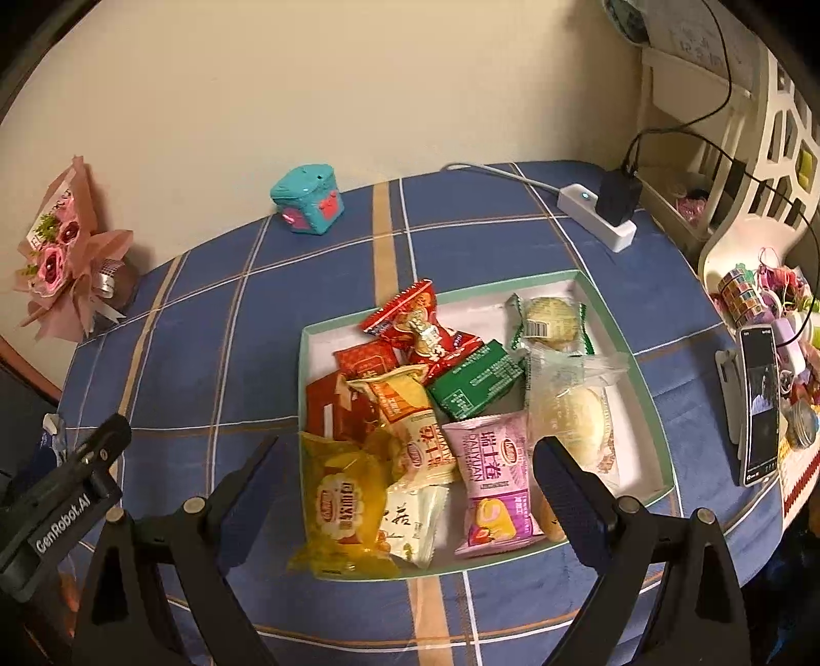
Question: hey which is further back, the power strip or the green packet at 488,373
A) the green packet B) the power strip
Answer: B)

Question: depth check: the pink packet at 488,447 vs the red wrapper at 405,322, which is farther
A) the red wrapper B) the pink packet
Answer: A)

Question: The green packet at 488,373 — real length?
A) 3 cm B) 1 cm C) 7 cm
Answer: C)

